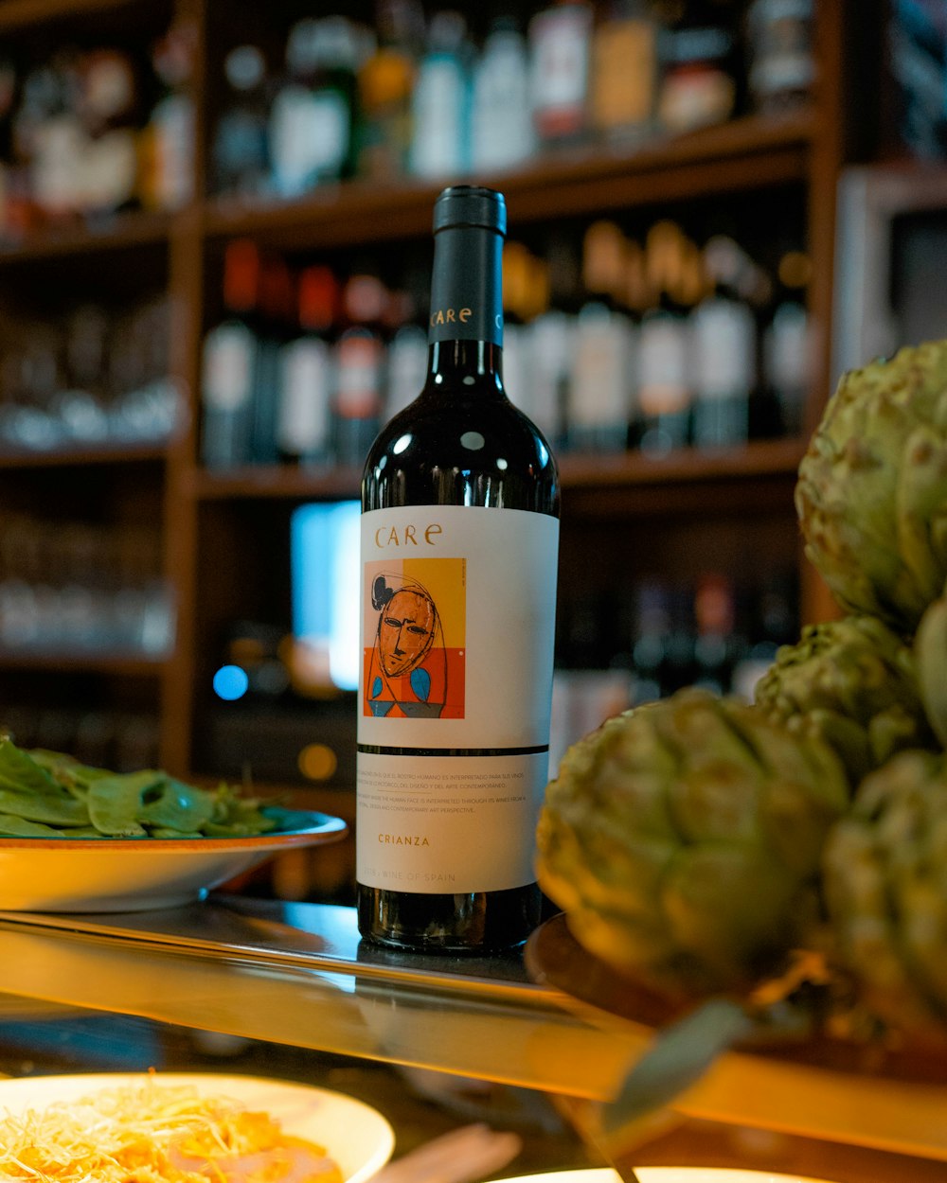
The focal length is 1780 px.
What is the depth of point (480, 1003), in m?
0.749
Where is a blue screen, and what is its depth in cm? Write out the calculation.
Location: (326, 591)
Edges: (323, 503), (330, 685)
Span in pixels = sqrt((330 - 323)**2 + (685 - 503)**2) = 182 px
Physical span ~ 22.3 cm
Distance from the camera = focal length * physical span / span in pixels = 1780 * 22.3 / 182 = 218.1 cm
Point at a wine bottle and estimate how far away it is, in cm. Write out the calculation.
Location: (457, 624)
Edges: (445, 949), (469, 185)
Span in pixels = sqrt((469 - 445)**2 + (949 - 185)**2) = 764 px
Physical span ~ 35.6 cm
Distance from the camera = focal length * physical span / span in pixels = 1780 * 35.6 / 764 = 82.9 cm
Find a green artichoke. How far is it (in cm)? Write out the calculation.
Location: (689, 841)
Edges: (595, 952), (786, 730)
Span in pixels = sqrt((786 - 595)**2 + (952 - 730)**2) = 293 px
Physical span ~ 11.2 cm
Distance from the camera = focal length * physical span / span in pixels = 1780 * 11.2 / 293 = 68.0 cm
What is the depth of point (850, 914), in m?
0.661
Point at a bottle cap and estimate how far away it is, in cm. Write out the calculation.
Location: (470, 208)
Edges: (435, 207), (506, 211)
Span in pixels = sqrt((506 - 435)**2 + (211 - 207)**2) = 71 px
Physical span ~ 3.4 cm
Distance from the camera = focal length * physical span / span in pixels = 1780 * 3.4 / 71 = 85.2 cm
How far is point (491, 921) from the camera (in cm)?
82.6
